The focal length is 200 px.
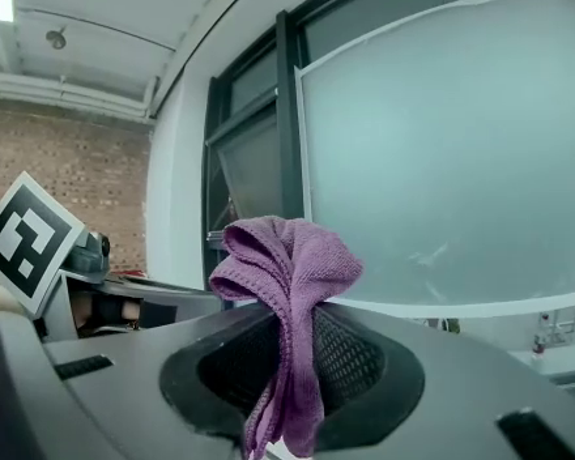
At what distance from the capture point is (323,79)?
841mm

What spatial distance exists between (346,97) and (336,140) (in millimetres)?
217

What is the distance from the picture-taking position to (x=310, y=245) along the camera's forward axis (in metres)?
0.109

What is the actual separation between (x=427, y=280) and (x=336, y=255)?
68.7cm

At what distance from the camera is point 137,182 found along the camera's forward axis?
2043 mm

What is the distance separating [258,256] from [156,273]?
202.2 cm

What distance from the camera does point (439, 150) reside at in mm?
538

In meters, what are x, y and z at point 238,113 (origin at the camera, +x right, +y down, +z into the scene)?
(-0.343, -0.785, 1.184)

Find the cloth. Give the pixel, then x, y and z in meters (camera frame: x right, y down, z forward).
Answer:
(288, 268), at (0.000, 0.021, 0.108)

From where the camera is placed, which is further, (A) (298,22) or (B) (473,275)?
(A) (298,22)

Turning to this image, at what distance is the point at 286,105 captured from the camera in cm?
86.3

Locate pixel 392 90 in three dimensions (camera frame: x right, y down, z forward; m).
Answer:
(0.428, -0.557, 0.621)

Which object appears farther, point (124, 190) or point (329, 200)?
point (124, 190)

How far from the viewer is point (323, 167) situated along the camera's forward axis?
2.857 feet

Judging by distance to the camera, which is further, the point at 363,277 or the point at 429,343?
the point at 363,277

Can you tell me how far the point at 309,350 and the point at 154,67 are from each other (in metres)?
2.803

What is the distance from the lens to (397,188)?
2.139 ft

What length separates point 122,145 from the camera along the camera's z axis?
1884 mm
